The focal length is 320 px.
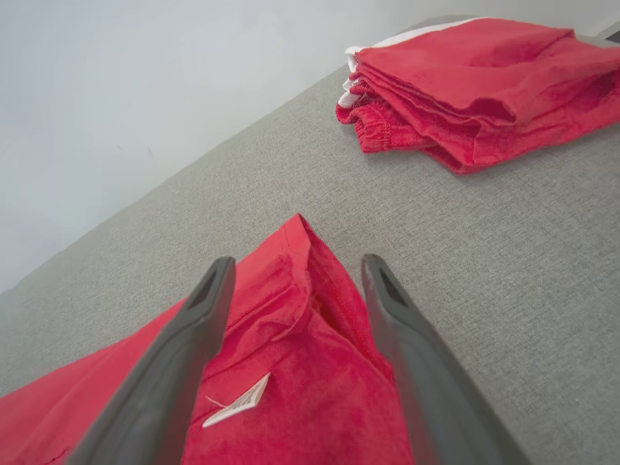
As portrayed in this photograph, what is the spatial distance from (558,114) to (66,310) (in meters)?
0.43

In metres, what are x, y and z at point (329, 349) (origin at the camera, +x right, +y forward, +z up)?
(0.010, 0.161, -0.061)

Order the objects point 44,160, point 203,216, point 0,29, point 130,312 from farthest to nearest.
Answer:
point 44,160 → point 0,29 → point 203,216 → point 130,312

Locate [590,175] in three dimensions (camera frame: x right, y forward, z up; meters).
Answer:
(0.155, 0.173, 0.032)

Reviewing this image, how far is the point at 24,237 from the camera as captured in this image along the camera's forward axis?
0.59 metres

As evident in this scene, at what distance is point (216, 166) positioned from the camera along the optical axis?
1.255 feet

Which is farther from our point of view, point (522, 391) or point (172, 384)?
point (522, 391)

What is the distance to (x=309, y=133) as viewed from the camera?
1.060ft

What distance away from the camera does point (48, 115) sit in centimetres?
49.6

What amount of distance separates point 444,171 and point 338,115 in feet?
0.37

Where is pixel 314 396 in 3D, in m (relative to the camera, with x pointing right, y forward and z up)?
(0.002, 0.153, -0.082)

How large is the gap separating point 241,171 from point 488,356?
0.28m

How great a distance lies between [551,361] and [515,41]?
0.709 feet

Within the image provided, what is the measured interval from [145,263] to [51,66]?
1.274ft

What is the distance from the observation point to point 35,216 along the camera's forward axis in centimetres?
57.6

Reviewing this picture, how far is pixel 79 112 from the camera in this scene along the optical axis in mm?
507

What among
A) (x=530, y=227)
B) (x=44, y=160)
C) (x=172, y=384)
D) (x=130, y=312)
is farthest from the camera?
(x=44, y=160)

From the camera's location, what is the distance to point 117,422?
5.3 centimetres

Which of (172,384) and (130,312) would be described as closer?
(172,384)

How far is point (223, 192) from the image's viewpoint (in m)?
0.32

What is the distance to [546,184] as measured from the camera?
0.588 feet

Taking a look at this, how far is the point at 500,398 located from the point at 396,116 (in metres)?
0.18

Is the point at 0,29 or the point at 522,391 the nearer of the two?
the point at 522,391
